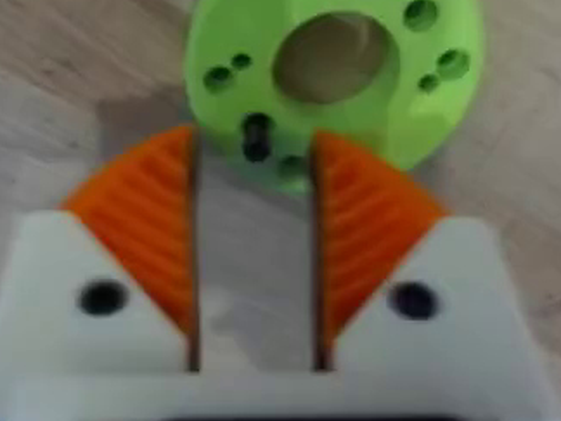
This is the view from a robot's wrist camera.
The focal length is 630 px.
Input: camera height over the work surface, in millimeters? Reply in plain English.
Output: The camera is at 196mm.
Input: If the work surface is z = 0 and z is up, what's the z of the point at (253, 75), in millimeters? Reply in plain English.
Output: Its height is 22mm.
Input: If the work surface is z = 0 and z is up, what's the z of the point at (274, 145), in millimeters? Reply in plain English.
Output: It's 30mm up.
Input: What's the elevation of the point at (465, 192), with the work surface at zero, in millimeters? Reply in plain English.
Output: Its height is 0mm.
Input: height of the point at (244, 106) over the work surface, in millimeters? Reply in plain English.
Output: Its height is 27mm.
